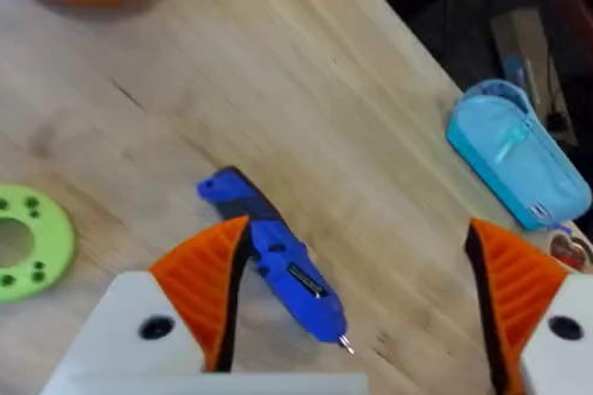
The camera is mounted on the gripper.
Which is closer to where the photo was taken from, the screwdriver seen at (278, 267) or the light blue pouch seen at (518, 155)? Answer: The screwdriver.
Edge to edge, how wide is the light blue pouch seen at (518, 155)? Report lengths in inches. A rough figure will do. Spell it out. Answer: Four inches.
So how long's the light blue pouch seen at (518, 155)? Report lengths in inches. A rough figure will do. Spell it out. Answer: Nine inches.
